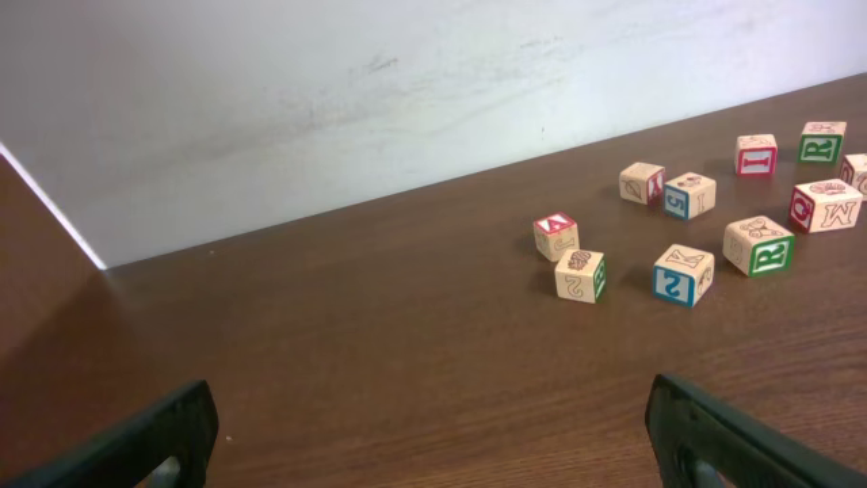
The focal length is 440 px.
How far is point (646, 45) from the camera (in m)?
0.549
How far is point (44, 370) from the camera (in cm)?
47.1
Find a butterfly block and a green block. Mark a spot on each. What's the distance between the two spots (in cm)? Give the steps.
Butterfly block: pixel (684, 265), depth ≈ 31.3 cm
Green block: pixel (772, 252), depth ≈ 31.7 cm
Offset across the image ≈ 6.8 cm
Depth offset = 31.7 - 31.3 = 0.4 cm
Distance = √(offset across the image² + depth offset²) = √(6.8² + 0.4²) = 6.8 cm
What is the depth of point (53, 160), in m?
0.601
